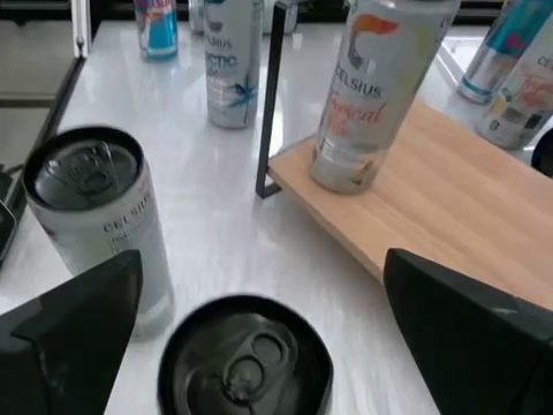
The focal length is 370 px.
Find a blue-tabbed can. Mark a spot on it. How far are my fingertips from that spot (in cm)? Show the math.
Where the fingertips would meet: at (264, 268), depth ≈ 10.9 cm
Blue-tabbed can: at (157, 29), depth ≈ 47.2 cm
Ahead = object depth - fingertip depth = 47.2 - 10.9 = 36.3 cm
Right of the fingertips ≈ -10.1 cm
Down from the fingertips ≈ -24.2 cm
Straight-line distance = √(ahead² + right² + down²) = √(36.3² + (-10.1)² + (-24.2)²) = 44.8 cm
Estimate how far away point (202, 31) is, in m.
0.554
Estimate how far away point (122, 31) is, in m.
0.561
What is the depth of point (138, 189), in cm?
16.8
